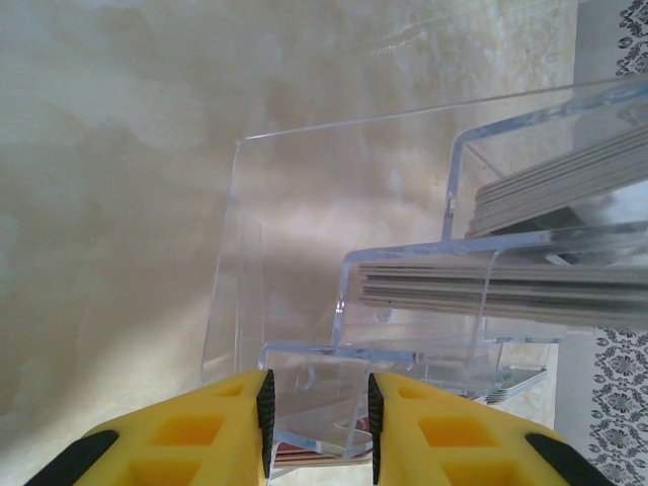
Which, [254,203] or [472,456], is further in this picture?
[254,203]

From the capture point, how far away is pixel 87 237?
0.09 metres

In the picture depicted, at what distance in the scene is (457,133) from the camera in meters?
0.24

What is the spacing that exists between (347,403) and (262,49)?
10.6 centimetres

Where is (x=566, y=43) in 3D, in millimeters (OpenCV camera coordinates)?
(283, -231, 447)

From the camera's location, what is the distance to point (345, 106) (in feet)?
0.51

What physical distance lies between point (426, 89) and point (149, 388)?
0.609 ft

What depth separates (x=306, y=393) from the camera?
10.1 centimetres

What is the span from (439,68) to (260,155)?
0.14 metres

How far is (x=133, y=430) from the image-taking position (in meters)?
0.06

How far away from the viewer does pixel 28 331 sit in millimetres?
82

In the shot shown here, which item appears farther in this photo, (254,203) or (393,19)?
(393,19)

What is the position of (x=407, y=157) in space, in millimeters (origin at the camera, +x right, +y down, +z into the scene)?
(44, -44, 195)

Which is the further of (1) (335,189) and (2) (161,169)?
(1) (335,189)

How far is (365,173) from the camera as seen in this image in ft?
0.55

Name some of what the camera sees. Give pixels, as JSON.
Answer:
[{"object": "clear acrylic rack", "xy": [305, 203]}]

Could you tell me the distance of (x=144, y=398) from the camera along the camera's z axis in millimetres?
103

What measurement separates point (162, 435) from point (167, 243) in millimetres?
51
